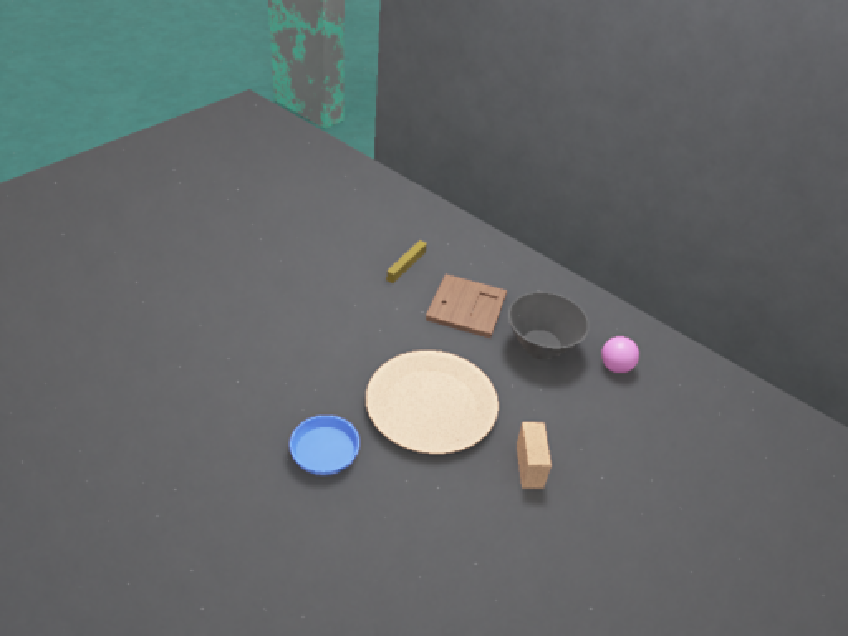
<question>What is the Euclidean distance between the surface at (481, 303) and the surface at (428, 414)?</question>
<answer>Roughly 19.7 centimeters</answer>
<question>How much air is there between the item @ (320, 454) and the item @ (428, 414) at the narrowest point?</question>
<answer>Roughly 2.3 centimeters</answer>
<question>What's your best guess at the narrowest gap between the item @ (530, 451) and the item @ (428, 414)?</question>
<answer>Roughly 3.1 centimeters</answer>
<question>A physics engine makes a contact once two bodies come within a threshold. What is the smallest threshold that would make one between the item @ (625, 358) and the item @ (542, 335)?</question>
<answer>Roughly 3.0 centimeters</answer>
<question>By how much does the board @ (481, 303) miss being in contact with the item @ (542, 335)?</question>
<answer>Roughly 3.1 centimeters</answer>
